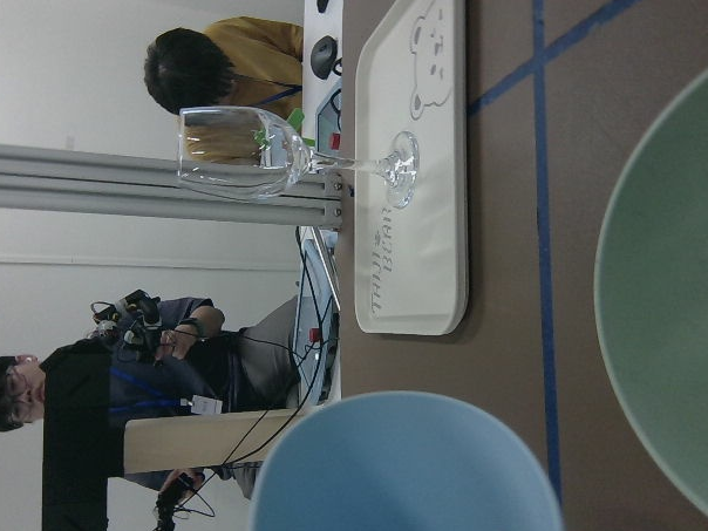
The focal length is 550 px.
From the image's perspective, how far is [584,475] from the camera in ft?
0.900

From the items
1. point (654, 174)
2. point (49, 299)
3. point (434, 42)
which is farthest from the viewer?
point (49, 299)

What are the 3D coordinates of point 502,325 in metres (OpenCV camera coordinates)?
(0.094, 0.038, 0.346)

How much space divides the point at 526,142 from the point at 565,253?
78mm

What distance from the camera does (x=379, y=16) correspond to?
0.584 metres

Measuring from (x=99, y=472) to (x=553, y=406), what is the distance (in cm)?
108.5

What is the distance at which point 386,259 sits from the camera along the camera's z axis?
0.533 meters

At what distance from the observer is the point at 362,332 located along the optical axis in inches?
23.65

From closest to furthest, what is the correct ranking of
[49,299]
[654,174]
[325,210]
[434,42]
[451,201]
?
[654,174] < [451,201] < [434,42] < [325,210] < [49,299]

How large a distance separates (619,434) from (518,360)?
83mm

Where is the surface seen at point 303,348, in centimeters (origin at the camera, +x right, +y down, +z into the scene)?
(-11.1, 18.1, 118.5)

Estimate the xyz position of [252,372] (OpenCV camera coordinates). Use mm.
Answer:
(-291, 307, 1571)

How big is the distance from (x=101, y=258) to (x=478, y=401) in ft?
7.475

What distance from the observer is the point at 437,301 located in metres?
0.426

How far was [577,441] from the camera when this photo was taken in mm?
279

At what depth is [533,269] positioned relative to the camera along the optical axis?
0.317 metres

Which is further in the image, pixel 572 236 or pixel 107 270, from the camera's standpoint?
pixel 107 270

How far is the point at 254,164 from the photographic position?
43.8 centimetres

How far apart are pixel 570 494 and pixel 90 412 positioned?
3.524 ft

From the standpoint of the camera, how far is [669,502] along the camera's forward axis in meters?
0.226

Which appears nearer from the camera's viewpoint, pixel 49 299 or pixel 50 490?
pixel 50 490

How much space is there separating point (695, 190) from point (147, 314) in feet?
4.056

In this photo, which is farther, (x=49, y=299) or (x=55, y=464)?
(x=49, y=299)
